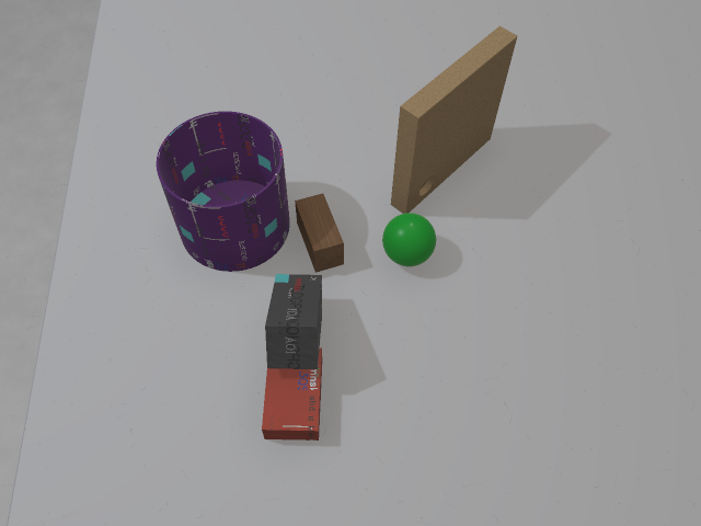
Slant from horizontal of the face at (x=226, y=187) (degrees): 1
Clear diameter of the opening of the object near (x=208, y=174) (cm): 12
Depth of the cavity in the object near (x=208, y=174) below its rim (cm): 11
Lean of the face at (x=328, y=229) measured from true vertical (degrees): 90
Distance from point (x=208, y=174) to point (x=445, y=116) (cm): 27
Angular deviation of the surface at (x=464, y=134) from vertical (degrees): 0
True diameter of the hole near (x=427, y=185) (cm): 3
